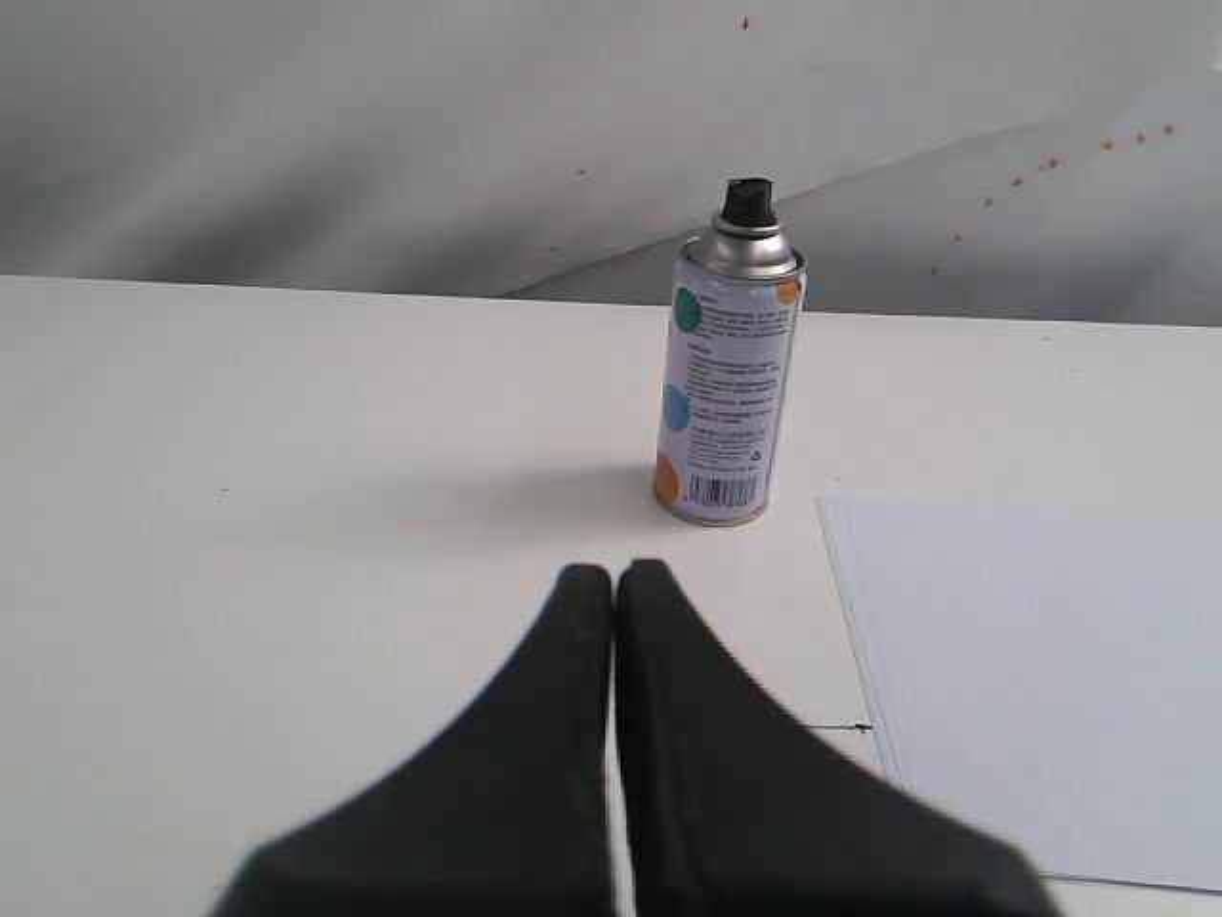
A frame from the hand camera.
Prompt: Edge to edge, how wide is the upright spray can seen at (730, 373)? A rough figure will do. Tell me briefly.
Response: 0.05 metres wide.

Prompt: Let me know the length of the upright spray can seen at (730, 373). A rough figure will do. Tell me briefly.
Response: About 0.16 metres, I think.

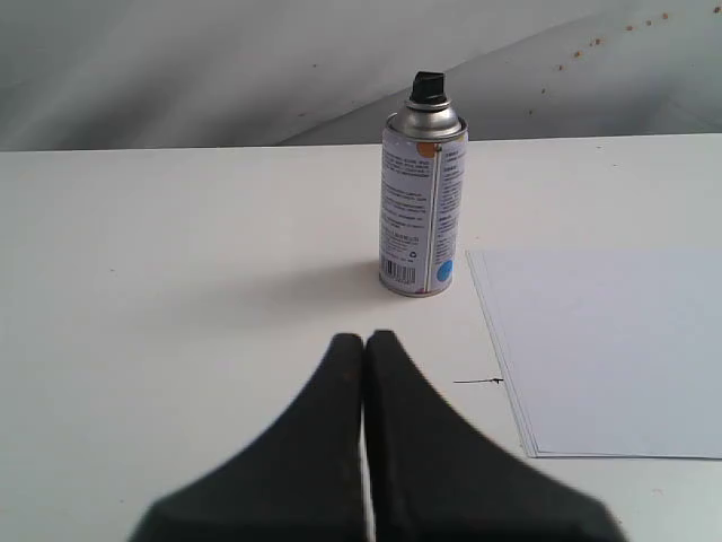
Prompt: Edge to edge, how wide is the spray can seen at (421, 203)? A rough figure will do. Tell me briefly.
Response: 0.06 metres wide.

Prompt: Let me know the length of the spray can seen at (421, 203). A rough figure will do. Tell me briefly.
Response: About 0.16 metres, I think.

